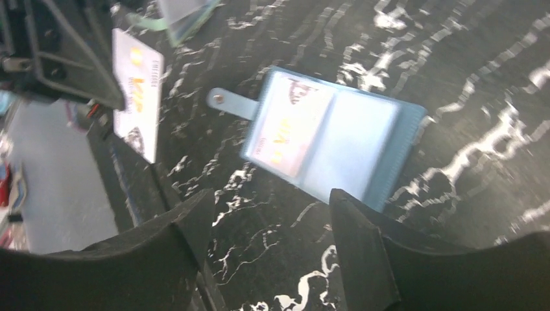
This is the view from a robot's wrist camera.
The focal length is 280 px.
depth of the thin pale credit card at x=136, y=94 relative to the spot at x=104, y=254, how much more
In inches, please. 5.3 inches
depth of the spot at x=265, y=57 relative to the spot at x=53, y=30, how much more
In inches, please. 3.9 inches
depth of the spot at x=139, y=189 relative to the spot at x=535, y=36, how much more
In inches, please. 9.7 inches
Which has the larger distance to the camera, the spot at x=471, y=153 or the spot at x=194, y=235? The spot at x=471, y=153
